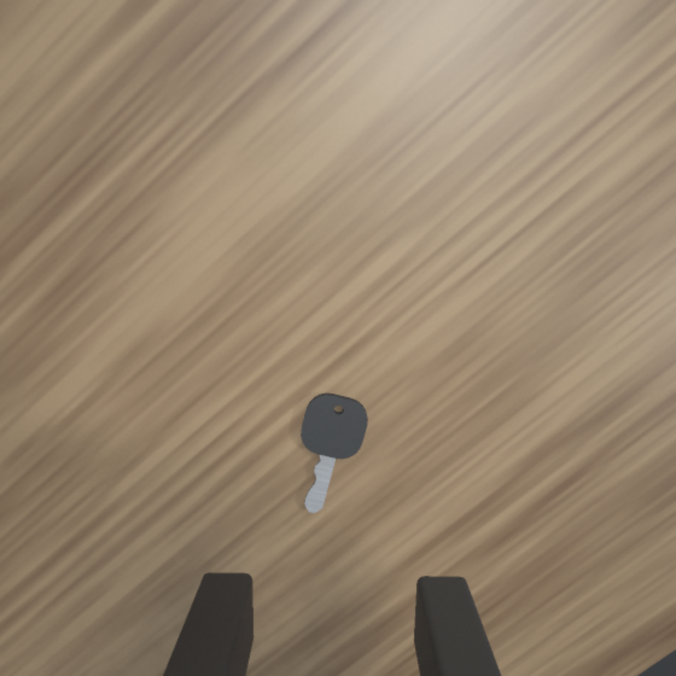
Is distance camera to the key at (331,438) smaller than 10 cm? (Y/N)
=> N
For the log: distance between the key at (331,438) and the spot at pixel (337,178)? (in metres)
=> Just about 0.104 m.
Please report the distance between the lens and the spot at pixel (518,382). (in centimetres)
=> The depth is 20.3 cm.
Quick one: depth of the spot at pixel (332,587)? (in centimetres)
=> Maybe 22.0 cm.
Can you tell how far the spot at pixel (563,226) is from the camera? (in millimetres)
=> About 191 mm from the camera.
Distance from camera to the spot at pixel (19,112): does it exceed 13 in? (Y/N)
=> N
